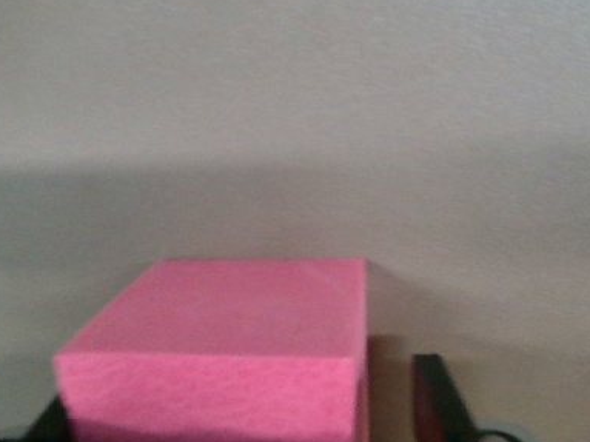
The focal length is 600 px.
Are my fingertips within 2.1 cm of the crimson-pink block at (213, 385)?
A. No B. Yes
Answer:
A.
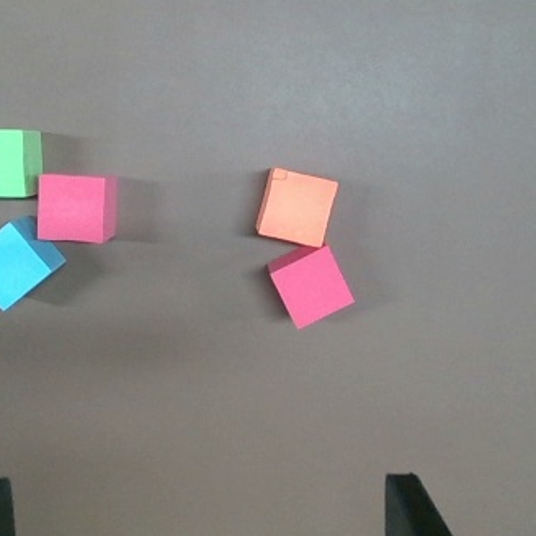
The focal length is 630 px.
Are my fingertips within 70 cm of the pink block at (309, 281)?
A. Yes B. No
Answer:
A.
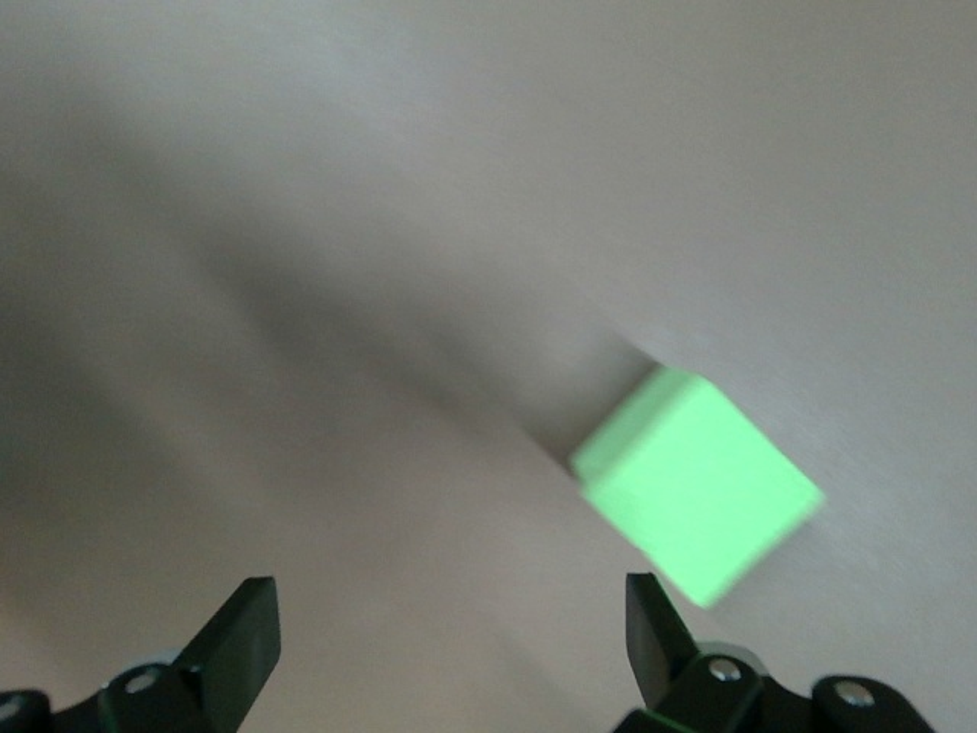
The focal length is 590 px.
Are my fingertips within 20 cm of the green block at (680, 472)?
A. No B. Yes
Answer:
B.
